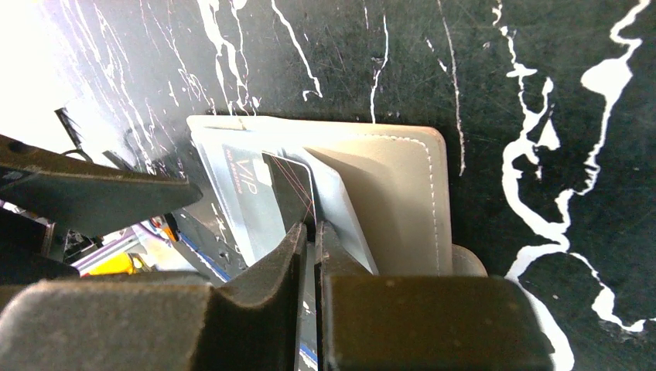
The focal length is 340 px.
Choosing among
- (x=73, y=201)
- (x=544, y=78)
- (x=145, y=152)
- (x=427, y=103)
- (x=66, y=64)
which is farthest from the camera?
(x=66, y=64)

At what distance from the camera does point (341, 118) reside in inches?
4.63

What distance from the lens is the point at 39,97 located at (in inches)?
22.74

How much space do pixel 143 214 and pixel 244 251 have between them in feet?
0.222

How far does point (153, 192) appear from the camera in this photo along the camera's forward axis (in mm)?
177

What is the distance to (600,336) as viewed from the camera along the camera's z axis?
0.089 meters

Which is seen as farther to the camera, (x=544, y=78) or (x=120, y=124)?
(x=120, y=124)

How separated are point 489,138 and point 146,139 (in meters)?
0.301

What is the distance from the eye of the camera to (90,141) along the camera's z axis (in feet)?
1.769

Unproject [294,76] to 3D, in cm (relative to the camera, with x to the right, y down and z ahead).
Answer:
(-1.3, -4.1, 12.4)

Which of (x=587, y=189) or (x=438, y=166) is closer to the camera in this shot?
(x=587, y=189)

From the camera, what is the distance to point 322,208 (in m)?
0.140

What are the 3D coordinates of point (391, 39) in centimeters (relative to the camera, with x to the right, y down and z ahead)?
(1.7, -4.0, 9.0)

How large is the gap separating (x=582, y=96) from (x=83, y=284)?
87mm

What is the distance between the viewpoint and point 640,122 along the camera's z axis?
63 mm

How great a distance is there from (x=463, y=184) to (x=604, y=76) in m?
0.041

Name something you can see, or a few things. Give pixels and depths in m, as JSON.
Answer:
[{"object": "card holder", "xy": [402, 178], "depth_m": 0.107}]

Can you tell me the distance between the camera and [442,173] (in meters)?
0.097
